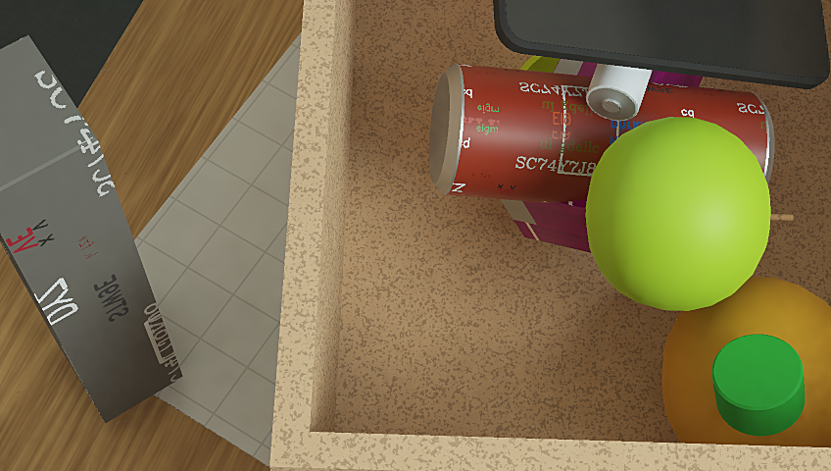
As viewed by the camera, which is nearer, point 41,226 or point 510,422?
point 41,226

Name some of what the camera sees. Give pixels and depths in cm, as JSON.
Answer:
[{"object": "box", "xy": [75, 239], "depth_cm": 44.4}]

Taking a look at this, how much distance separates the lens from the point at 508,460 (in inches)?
15.76

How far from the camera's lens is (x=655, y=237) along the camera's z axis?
479 mm

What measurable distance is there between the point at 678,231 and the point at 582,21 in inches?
3.64

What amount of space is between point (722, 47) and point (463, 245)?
0.493 ft

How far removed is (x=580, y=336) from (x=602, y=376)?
2.0 cm

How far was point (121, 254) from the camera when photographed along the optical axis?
47.0 centimetres

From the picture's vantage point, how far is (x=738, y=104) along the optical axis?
55.3 centimetres

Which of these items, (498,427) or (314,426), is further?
(498,427)

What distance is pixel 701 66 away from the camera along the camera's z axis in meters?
0.529

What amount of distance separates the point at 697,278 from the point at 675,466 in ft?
0.331

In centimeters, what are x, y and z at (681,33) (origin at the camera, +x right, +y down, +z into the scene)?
(10.3, -7.8, 53.0)

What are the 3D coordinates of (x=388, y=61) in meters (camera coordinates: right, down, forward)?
(-0.013, -0.084, 0.660)

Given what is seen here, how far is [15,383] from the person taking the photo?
586 millimetres

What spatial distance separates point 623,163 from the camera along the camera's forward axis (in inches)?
19.31

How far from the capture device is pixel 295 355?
1.356 feet

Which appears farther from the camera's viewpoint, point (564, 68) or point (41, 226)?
point (564, 68)
